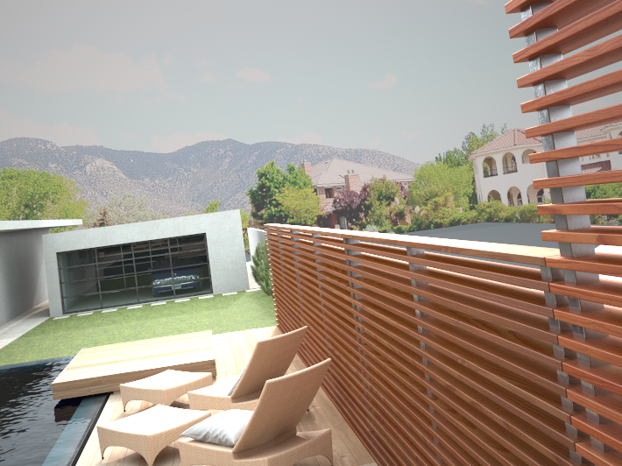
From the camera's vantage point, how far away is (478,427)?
360 centimetres

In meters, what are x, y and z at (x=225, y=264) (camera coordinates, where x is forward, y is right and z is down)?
(27.07, -2.97, 1.09)

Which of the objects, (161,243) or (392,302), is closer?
(392,302)

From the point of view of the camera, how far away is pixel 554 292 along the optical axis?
2.60 metres

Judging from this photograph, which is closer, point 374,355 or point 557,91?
point 557,91

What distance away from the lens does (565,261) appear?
8.17ft

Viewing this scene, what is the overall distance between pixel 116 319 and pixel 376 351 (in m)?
18.5

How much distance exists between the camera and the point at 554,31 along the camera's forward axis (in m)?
2.50

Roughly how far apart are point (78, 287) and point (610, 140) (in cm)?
2601

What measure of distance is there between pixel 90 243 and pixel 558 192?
82.9 ft

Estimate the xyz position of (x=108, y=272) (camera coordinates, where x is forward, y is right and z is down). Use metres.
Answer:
(26.65, -6.97, 1.36)

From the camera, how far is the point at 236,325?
18605mm

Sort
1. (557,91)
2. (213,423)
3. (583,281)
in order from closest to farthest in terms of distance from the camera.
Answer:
(557,91), (583,281), (213,423)

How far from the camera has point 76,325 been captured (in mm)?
22883

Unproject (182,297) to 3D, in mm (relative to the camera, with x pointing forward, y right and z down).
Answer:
(27002, -4441, 2202)

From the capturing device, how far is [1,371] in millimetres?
12362

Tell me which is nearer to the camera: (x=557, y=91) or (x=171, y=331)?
(x=557, y=91)

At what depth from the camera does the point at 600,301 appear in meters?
2.32

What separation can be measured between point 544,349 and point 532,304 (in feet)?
0.59

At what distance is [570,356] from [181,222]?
24.7 m

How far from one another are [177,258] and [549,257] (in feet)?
81.9

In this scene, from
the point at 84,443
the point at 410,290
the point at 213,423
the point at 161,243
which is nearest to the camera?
the point at 410,290

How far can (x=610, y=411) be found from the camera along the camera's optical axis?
238 cm
